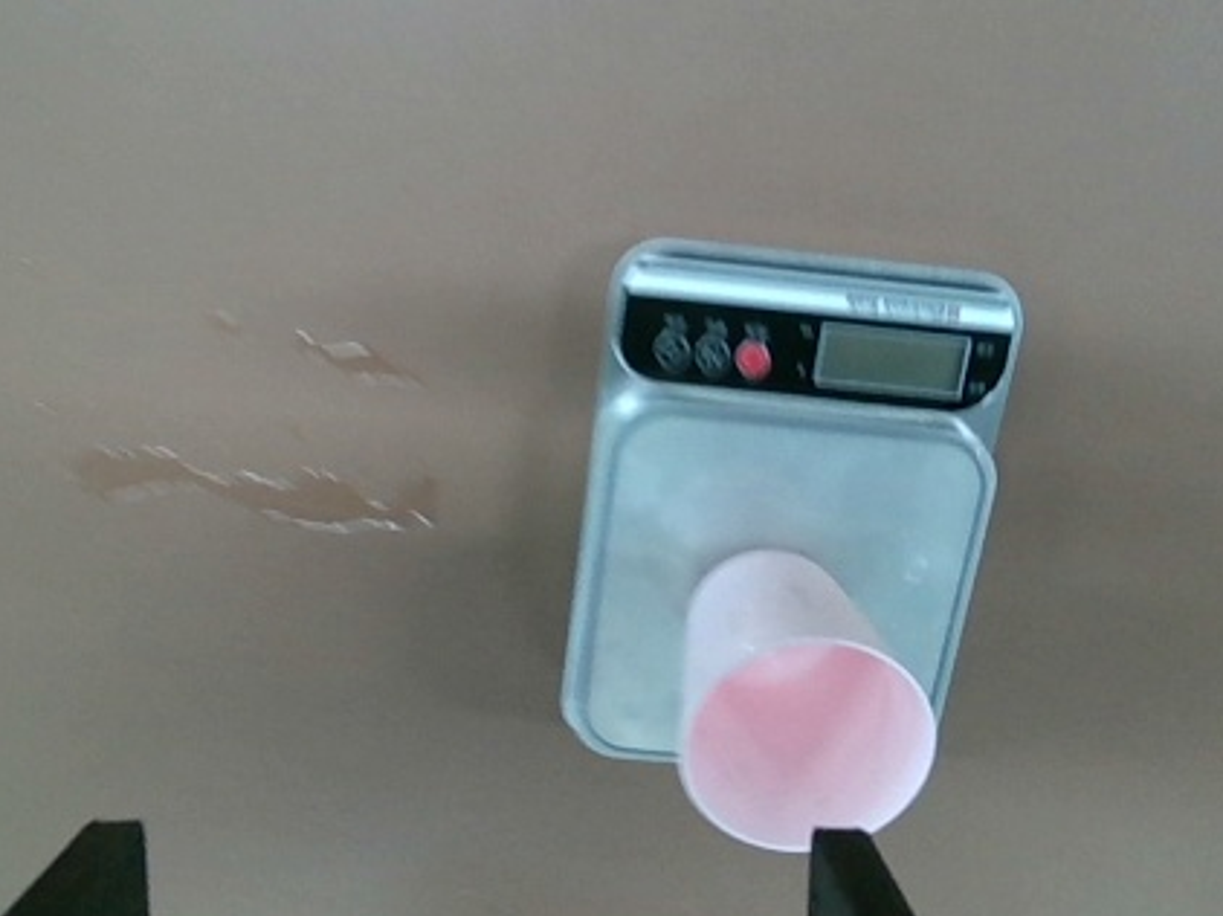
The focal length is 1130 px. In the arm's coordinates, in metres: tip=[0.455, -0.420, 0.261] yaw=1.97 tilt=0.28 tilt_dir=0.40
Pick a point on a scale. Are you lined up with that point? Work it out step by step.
Scale: at (792, 401)
Where the gripper would land: (523, 333)
Offset right in the image ≈ 0.096 m
Offset up in the image ≈ -0.019 m
Image right, in the arm's axes = (cos(yaw), sin(yaw)) = (cos(1.97), sin(1.97)) = (-0.389, 0.921)
Image up, in the arm's axes = (-sin(yaw), cos(yaw)) = (-0.921, -0.389)
Move = offset right * image right + offset up * image up = 0.096 * (-0.389, 0.921) + (-0.019) * (-0.921, -0.389) = (-0.020, 0.096) m
New position = tip + move = (0.455, -0.420) + (-0.020, 0.096) = (0.435, -0.324) m
Distance to move = sqrt((-0.020)^2 + 0.096^2) = 0.098 m
Lined up (within 0.02 m)? 0.098 >= 0.02, so no
